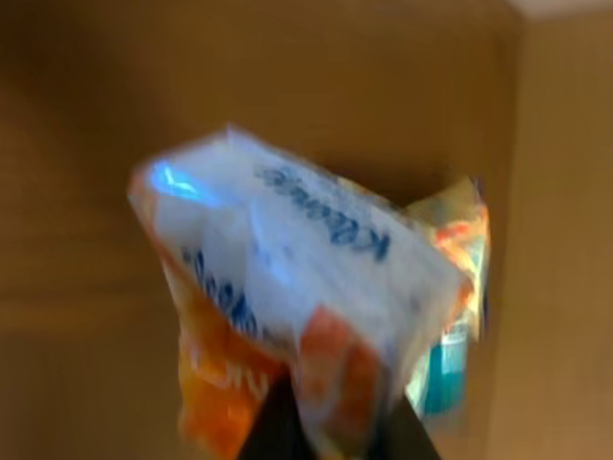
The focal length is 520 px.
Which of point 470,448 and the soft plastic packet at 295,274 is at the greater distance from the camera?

point 470,448

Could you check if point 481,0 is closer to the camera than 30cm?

no

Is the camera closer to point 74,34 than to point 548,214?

yes

